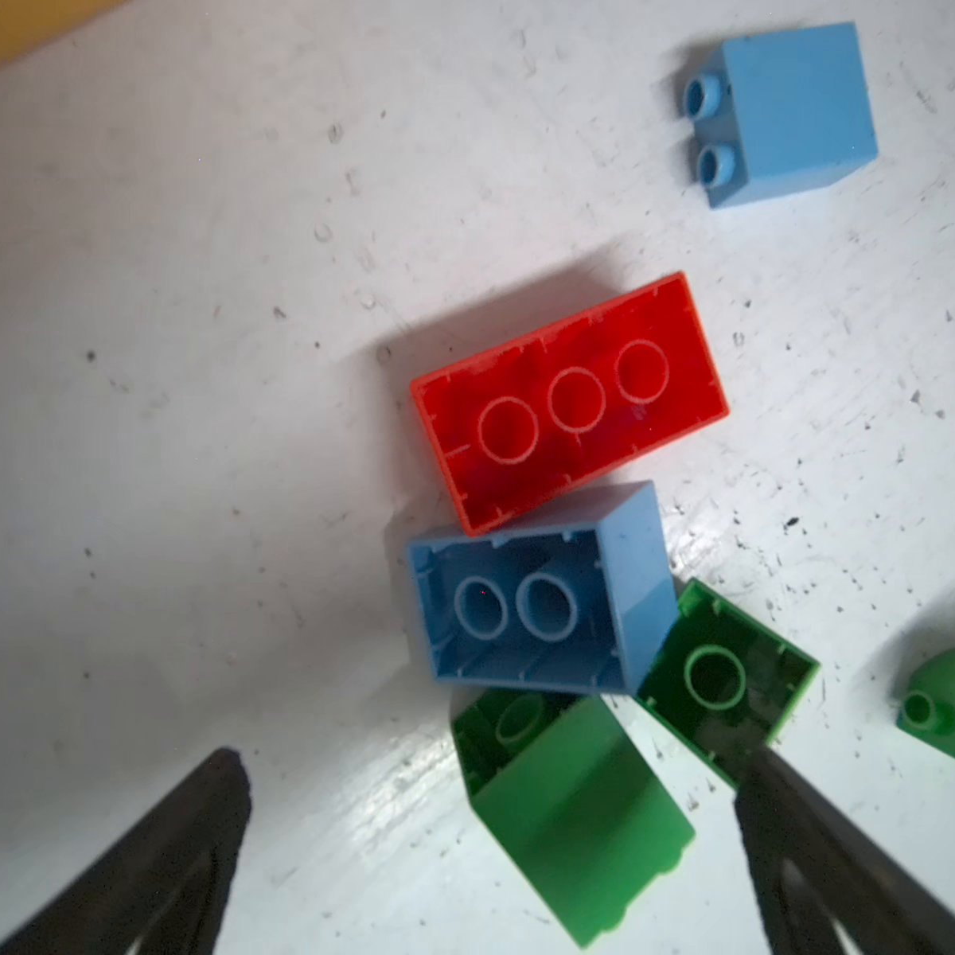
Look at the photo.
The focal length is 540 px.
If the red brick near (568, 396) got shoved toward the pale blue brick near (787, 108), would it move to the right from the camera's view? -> Yes.
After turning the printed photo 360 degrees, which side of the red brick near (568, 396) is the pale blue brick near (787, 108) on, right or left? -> Right.
